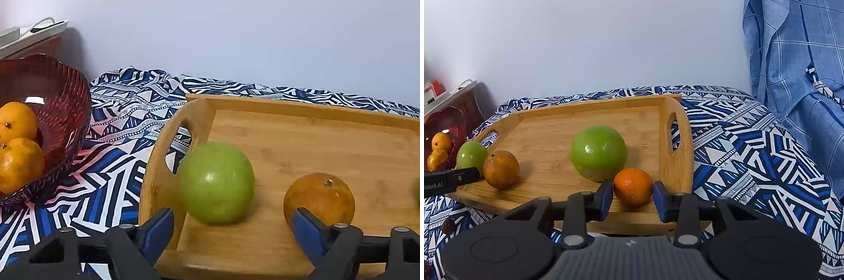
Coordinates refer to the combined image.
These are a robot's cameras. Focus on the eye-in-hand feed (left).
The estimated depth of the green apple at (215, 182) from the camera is 180 millimeters.
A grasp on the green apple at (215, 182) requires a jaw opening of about 54 millimeters.
